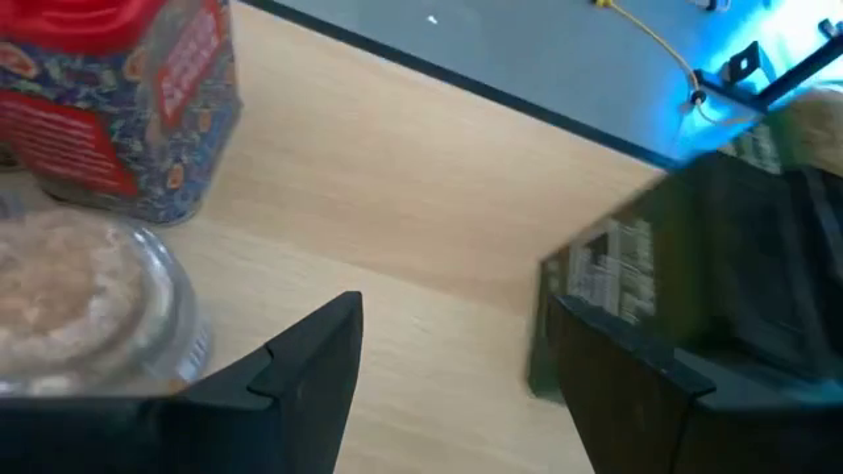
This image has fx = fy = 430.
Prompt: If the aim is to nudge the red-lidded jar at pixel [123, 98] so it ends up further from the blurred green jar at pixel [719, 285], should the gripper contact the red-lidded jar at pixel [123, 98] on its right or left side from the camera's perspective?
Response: right

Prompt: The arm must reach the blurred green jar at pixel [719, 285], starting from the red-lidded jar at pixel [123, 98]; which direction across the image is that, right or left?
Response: right

